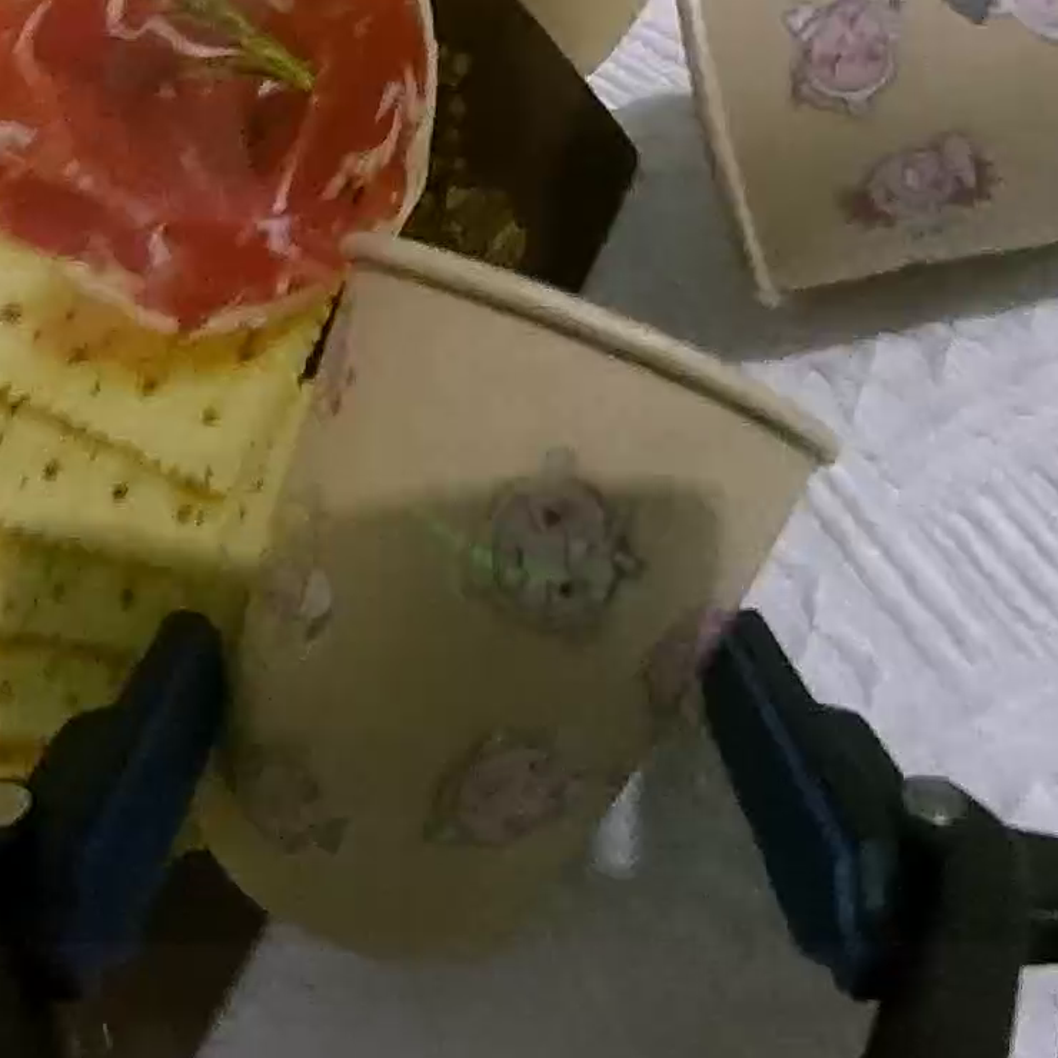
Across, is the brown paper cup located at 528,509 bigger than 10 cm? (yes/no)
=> no
